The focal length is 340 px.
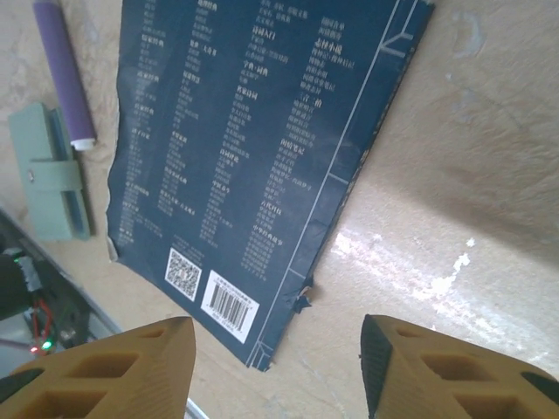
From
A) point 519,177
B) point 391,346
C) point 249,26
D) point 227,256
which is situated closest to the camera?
point 391,346

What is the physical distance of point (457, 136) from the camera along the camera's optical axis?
11.8 cm

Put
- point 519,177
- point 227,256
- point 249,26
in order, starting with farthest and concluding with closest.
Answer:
point 227,256, point 249,26, point 519,177

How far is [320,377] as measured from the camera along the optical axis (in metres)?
0.174

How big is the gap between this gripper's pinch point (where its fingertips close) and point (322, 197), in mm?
63

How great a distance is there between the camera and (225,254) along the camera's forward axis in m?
0.180

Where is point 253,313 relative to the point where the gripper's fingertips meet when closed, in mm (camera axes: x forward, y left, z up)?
(85, 13, -22)

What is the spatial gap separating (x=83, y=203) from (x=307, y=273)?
19.8 centimetres

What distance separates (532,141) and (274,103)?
3.60 inches

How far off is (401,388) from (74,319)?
33.8 cm

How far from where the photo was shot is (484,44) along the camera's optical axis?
0.109 meters

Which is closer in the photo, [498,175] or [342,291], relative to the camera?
[498,175]

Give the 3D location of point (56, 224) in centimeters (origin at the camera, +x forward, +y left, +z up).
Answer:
(26.8, 17.4, -1.4)

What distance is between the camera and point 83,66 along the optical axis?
236 millimetres

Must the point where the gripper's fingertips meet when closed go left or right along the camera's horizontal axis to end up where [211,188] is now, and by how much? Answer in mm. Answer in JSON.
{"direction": "left", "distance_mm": 34}

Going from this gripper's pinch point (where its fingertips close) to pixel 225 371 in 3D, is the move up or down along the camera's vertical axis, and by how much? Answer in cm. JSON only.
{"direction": "down", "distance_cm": 7.0}

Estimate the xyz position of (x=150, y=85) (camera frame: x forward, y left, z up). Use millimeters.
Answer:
(183, 68, 65)

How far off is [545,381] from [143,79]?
0.200m

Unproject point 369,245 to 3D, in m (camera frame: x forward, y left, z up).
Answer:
(0.144, -0.039, -0.016)

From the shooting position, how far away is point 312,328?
0.170 meters

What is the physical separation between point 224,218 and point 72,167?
152 millimetres

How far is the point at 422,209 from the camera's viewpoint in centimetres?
13.0

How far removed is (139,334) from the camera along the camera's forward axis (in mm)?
79

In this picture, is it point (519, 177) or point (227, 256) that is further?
point (227, 256)

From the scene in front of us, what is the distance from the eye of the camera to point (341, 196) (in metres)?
0.137

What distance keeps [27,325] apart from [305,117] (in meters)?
0.409

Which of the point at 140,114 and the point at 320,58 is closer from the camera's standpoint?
the point at 320,58
